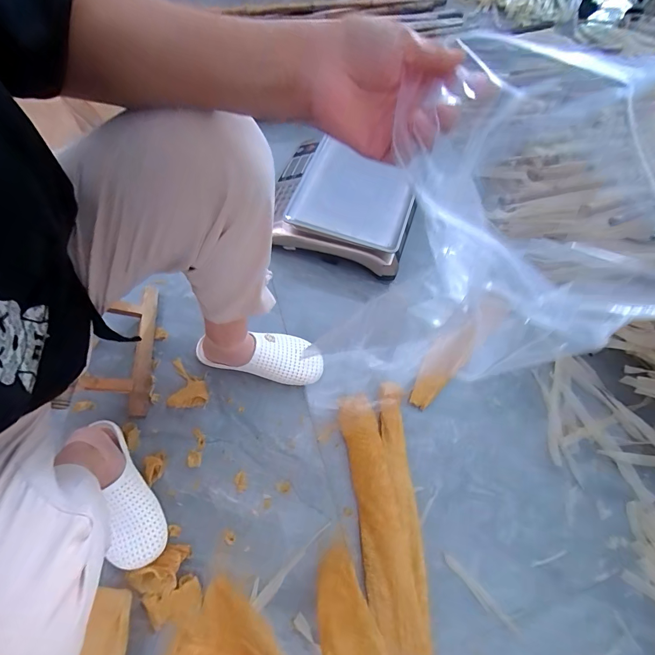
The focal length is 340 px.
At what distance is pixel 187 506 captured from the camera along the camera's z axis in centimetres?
56.2

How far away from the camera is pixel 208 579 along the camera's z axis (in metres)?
0.52

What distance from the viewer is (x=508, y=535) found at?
0.56 metres

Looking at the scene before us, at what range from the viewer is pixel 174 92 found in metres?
0.28

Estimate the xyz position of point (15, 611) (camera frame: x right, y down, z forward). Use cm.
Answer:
(-19.0, 17.3, 20.6)

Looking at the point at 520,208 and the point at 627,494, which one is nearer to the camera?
the point at 627,494

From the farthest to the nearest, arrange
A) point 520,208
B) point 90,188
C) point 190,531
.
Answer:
point 520,208, point 190,531, point 90,188

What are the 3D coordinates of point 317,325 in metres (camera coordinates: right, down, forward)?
(-0.025, -0.006, 0.812)

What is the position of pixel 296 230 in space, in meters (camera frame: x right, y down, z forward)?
(-0.066, -0.203, 0.709)

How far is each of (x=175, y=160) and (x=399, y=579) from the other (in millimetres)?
608

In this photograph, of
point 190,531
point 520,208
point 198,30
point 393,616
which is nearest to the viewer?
point 198,30

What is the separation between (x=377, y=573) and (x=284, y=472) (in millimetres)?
208

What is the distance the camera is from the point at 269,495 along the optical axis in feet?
1.89

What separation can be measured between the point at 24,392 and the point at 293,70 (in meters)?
0.29

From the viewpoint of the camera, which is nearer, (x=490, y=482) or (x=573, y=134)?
(x=490, y=482)

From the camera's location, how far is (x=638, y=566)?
53.8 cm

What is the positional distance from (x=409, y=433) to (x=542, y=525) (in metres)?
0.25

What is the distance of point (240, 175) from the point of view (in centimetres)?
29.7

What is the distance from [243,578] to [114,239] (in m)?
0.52

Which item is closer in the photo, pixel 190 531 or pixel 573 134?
pixel 190 531

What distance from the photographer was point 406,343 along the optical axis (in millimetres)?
501

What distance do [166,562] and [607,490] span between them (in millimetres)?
731

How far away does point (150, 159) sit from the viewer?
0.29 metres
